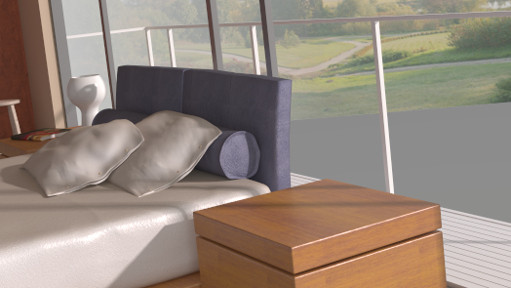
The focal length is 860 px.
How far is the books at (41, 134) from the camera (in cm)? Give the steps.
Edges: (10, 137), (72, 128)
True span ≈ 37.0 cm
Span in pixels = √((72 - 10)² + (137 - 128)²) = 63 px
Distance = focal length × true span / span in pixels = 860 × 37.0 / 63 = 505.1 cm
